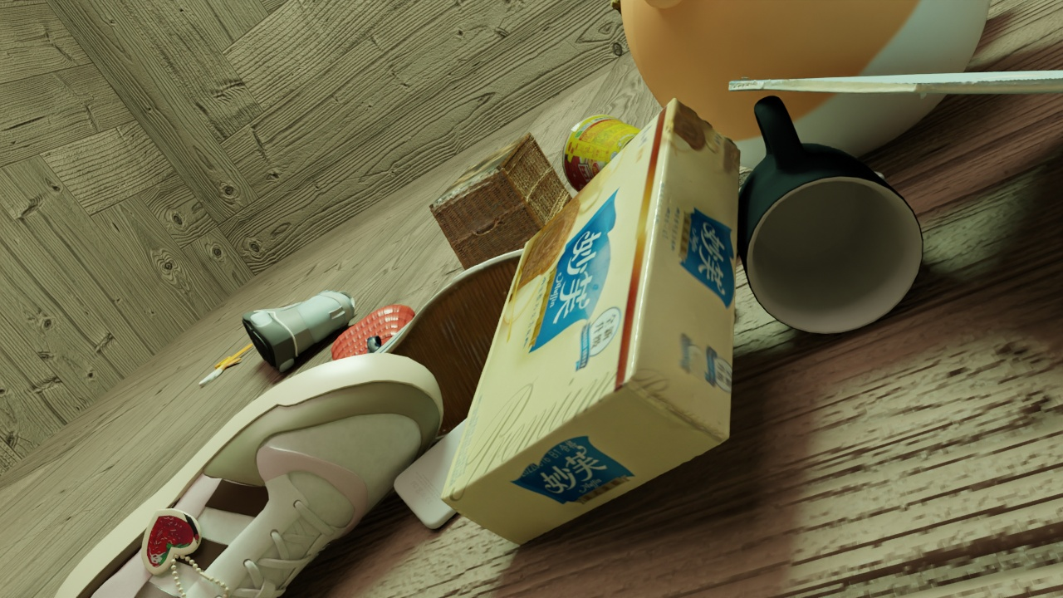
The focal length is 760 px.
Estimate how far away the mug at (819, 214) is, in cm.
41.8
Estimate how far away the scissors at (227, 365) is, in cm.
147.0
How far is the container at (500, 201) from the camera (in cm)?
96.1
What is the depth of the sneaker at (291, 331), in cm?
121.1
